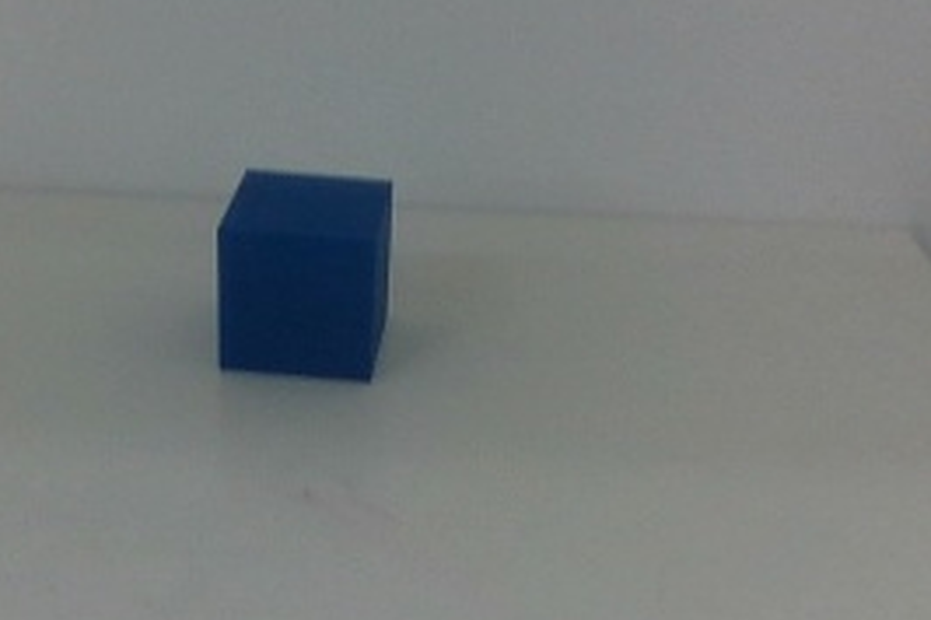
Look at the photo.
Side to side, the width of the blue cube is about 0.052 meters.
